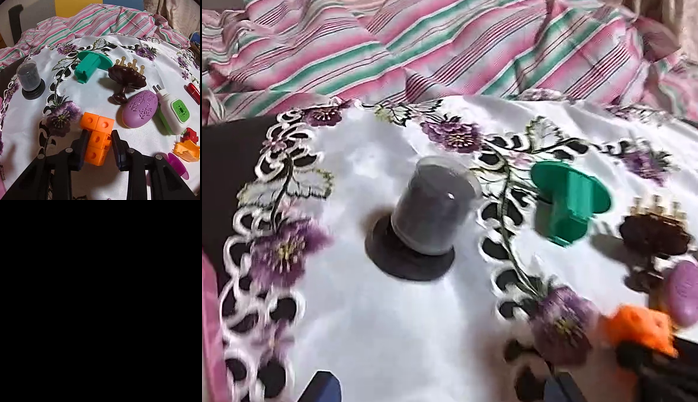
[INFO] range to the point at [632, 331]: 7.6 inches
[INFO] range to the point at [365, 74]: 20.4 inches
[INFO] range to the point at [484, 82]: 23.0 inches
